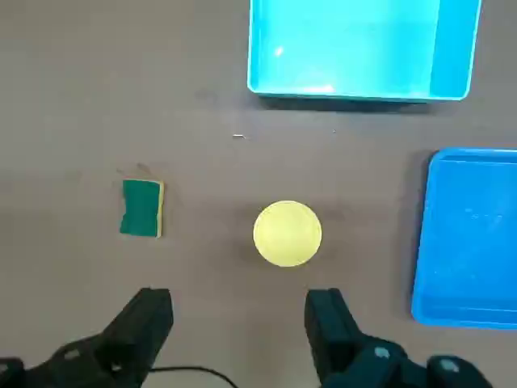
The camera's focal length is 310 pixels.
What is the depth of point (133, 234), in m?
0.598
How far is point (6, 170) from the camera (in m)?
0.587
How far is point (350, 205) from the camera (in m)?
0.574
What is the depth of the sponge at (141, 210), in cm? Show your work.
True size: about 10.6 cm
Edges: (140, 235), (144, 180)
Size in pixels = sqrt((144 - 140)^2 + (235 - 180)^2) = 55 px
Distance from the camera = focal length * true size / size in pixels = 310 * 10.6 / 55 = 59.7 cm
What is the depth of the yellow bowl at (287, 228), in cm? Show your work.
True size: about 11.6 cm
Edges: (254, 233), (321, 233)
Size in pixels = 321 - 254 = 67 px
Distance from the camera = focal length * true size / size in pixels = 310 * 11.6 / 67 = 53.7 cm
